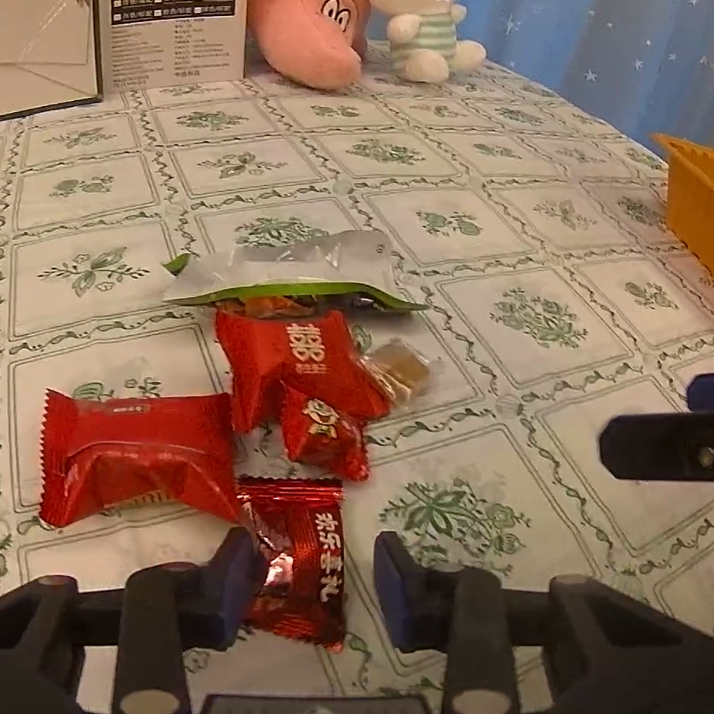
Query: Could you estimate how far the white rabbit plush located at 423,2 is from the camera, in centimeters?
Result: 43.6 cm
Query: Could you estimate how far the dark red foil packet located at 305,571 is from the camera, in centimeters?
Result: 15.2 cm
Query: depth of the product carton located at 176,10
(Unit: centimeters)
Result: 38.9 cm
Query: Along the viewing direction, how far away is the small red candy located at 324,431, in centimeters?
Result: 17.9 cm
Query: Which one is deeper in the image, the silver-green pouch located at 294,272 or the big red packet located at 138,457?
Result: The silver-green pouch
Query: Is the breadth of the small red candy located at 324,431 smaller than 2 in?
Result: Yes
